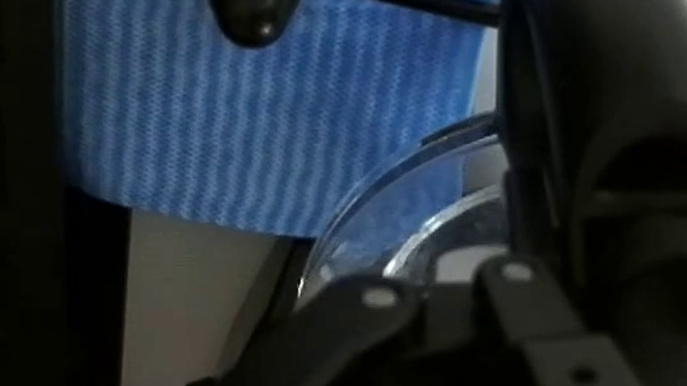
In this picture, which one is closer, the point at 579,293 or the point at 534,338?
the point at 534,338

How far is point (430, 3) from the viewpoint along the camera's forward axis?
267 mm

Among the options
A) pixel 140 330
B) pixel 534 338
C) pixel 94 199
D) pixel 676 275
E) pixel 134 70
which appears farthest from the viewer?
pixel 140 330

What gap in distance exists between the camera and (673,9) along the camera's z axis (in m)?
0.161

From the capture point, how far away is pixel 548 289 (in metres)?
0.121

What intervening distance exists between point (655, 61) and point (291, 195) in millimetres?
166

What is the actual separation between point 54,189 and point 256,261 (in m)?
0.084

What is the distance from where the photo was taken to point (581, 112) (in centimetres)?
15.0

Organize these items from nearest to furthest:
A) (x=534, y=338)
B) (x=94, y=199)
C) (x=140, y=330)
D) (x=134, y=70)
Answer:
(x=534, y=338) → (x=134, y=70) → (x=94, y=199) → (x=140, y=330)

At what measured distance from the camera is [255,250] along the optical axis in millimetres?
343

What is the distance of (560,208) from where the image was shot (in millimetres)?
147

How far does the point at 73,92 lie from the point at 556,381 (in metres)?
0.219

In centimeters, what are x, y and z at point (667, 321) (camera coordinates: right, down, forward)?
(4.6, 1.9, 13.1)

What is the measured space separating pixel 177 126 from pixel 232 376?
0.626 ft

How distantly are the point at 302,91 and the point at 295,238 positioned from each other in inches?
2.81

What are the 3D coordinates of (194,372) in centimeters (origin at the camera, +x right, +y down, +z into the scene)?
(-5.8, 7.0, 38.5)

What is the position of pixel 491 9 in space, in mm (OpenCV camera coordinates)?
(44, -54, 270)

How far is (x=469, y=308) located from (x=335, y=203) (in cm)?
17.1

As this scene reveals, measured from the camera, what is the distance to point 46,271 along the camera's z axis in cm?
30.8

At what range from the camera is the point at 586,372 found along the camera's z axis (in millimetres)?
97

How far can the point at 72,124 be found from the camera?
290 millimetres

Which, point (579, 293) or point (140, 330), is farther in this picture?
point (140, 330)

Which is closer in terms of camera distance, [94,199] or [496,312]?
[496,312]
